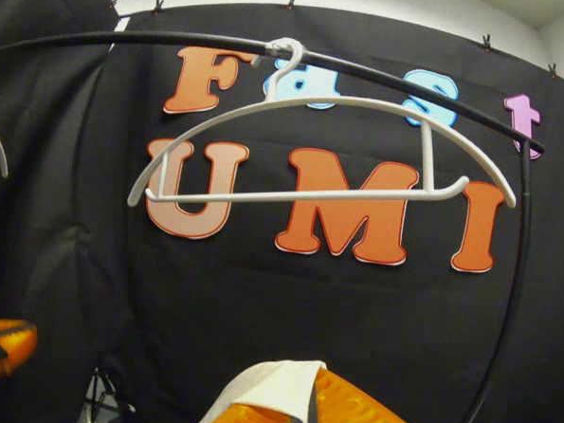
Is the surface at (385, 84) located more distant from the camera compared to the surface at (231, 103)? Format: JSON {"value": false}
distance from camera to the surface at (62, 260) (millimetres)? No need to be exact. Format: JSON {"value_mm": 751}
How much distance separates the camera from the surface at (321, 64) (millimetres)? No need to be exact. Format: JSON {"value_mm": 311}
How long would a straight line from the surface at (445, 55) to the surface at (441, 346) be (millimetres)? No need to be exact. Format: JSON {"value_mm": 1199}
